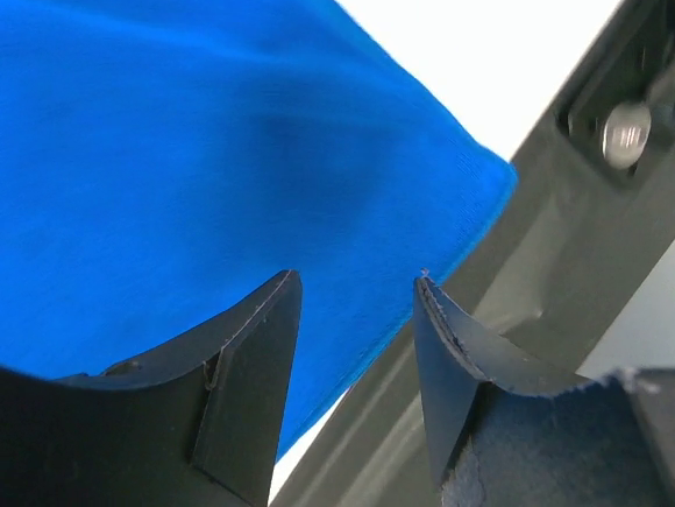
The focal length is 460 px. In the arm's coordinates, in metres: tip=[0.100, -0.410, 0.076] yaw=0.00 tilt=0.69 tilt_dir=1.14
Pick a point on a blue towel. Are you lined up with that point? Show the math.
Blue towel: at (207, 133)
Spot straight below the gripper: (318, 237)
Error right in the picture ≈ -0.042 m
Error up in the picture ≈ 0.046 m
Picture right, in the arm's axes = (cos(yaw), sin(yaw)) = (cos(0.00), sin(0.00)) = (1.000, 0.000)
Picture up, in the arm's axes = (-sin(yaw), cos(yaw)) = (0.000, 1.000)
Move = error right * picture right + error up * picture up = -0.042 * (1.000, 0.000) + 0.046 * (0.000, 1.000) = (-0.042, 0.046) m
Goal = tip + move = (0.100, -0.410) + (-0.042, 0.046) = (0.058, -0.364) m
Length of the move = sqrt((-0.042)^2 + 0.046^2) = 0.062 m
Lined up (within 0.02 m)? 0.062 >= 0.02, so no
